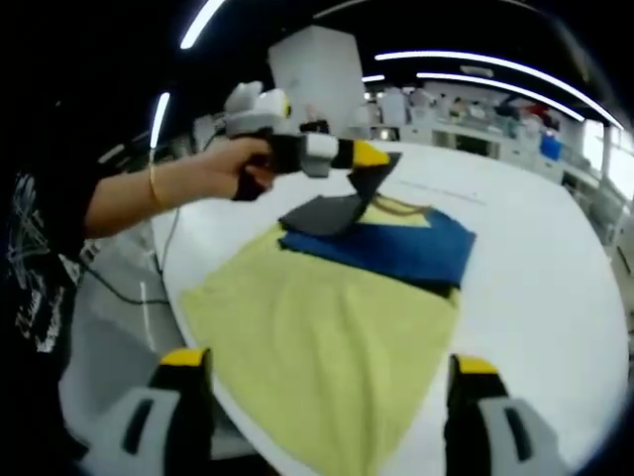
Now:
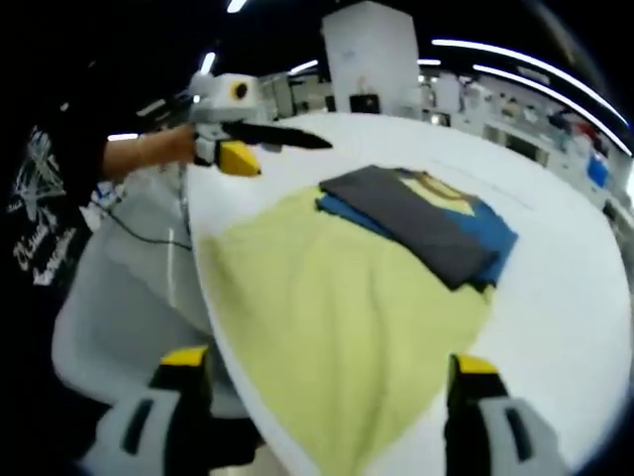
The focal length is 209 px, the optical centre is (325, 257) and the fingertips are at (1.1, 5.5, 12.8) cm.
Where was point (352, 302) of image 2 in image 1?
[328, 330]
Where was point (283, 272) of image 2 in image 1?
[260, 313]
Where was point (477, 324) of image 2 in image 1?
[449, 327]
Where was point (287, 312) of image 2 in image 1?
[270, 350]
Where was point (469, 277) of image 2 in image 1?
[433, 285]
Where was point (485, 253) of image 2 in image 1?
[446, 259]
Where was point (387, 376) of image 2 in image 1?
[374, 388]
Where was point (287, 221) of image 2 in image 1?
[255, 264]
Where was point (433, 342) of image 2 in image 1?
[411, 351]
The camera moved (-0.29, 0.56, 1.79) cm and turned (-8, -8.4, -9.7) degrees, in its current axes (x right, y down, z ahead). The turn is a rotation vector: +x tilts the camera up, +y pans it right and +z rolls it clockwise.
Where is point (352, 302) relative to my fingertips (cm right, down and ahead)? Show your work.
In image 1: (328, 330)
Lens distortion: small
Corrected for the turn = (328, 330) rotated by (8, 8.4, 9.7) degrees = (348, 301)
Parallax in x = 348 − 352 = -4 px, too small to triangulate
Depth ≈ 20.2 cm
Right of the camera ≈ 2.7 cm
Down from the camera ≈ 4.5 cm
From the fingertips = (right, down, depth) − fingertips = (2.7, 4.5, 20.2) − (1.1, 5.5, 12.8) = (1.6, -1.0, 7.4) cm
Between the fingers? no
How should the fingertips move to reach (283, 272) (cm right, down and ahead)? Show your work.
In image 1: (260, 313)
Lens distortion: small
Corrected for the turn = (260, 313) rotated by (8, 8.4, 9.7) degrees = (288, 273)
Parallax in x = 288 − 283 = 5 px, too small to triangulate
Depth ≈ 24.5 cm
Right of the camera = (x − centre x) × depth ÷ focal length = (283 − 325) × 24.5 ÷ 209 = -4.9 cm
Down from the camera = (y − centre y) × depth ÷ focal length = (272 − 257) × 24.5 ÷ 209 = 1.8 cm
From the fingertips = (right, down, depth) − fingertips = (-4.9, 1.8, 24.5) − (1.1, 5.5, 12.8) = (-6.0, -3.7, 11.7) cm
Between the fingers? no
